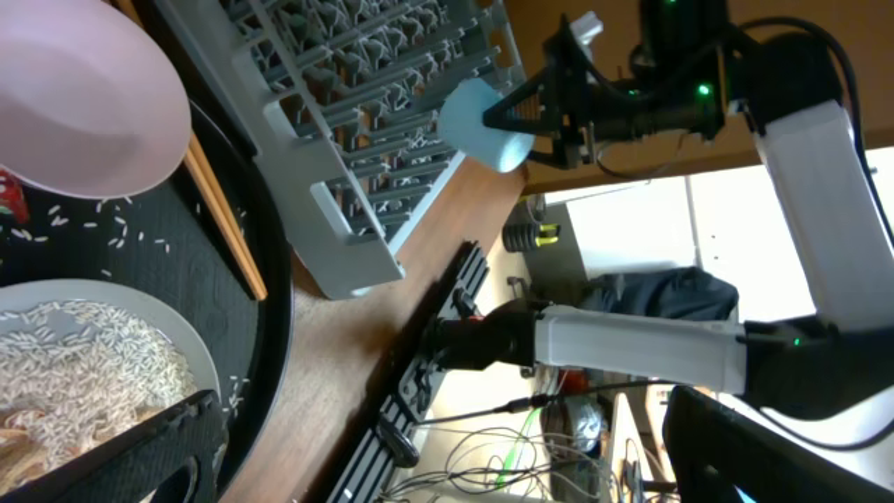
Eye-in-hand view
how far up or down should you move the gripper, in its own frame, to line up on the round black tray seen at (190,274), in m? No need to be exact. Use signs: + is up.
-0.10
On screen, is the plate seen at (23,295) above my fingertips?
yes
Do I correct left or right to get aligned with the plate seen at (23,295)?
left
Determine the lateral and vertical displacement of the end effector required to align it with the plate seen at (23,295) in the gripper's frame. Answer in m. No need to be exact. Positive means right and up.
(-0.23, -0.06)
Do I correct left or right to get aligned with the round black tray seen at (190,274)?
left
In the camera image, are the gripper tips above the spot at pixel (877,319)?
no
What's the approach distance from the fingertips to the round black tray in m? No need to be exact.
0.23
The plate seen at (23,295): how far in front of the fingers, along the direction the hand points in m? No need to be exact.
0.14
